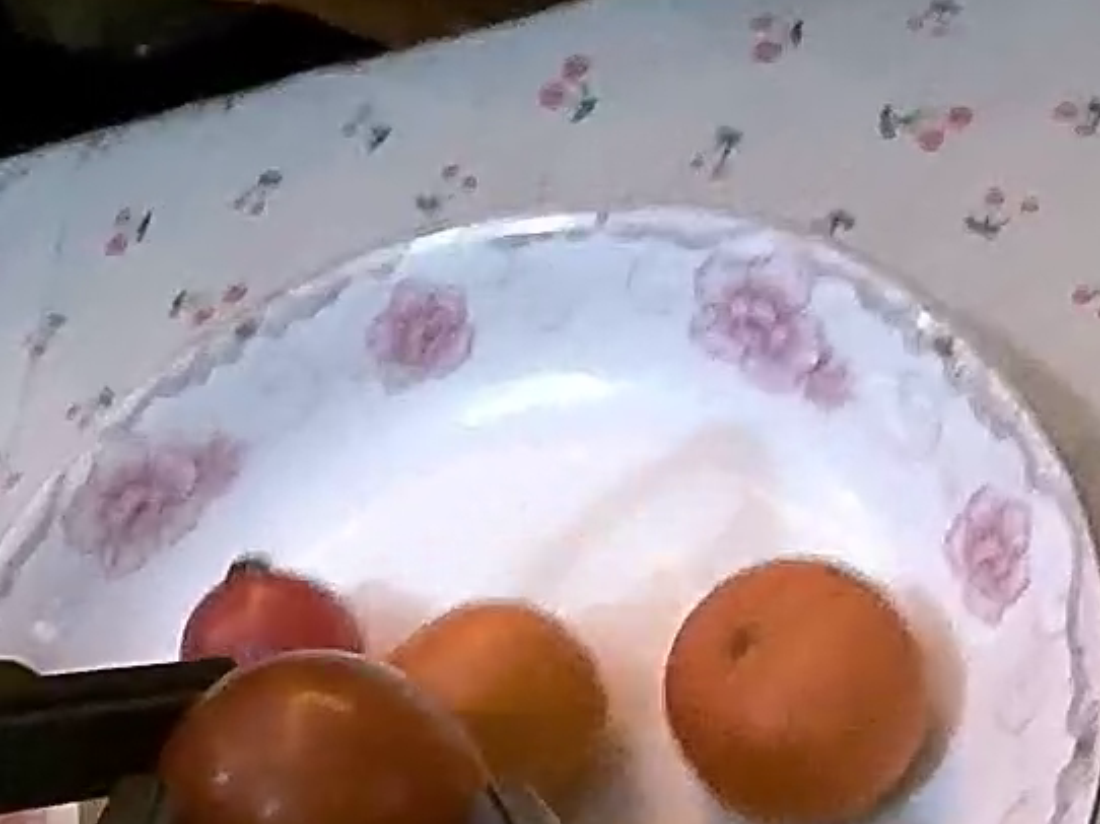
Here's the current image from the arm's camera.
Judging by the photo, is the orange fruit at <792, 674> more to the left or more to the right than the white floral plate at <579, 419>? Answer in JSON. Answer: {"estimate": "right"}
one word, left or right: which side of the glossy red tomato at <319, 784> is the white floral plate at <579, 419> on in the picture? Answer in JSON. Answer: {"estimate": "right"}
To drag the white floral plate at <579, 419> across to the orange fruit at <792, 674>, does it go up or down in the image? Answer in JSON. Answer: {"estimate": "down"}
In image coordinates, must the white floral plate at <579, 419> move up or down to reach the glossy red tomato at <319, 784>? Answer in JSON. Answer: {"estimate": "down"}
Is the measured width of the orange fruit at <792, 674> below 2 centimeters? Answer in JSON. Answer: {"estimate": false}
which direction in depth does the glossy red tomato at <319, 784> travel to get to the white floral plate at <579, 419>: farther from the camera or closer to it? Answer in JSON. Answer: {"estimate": "farther"}
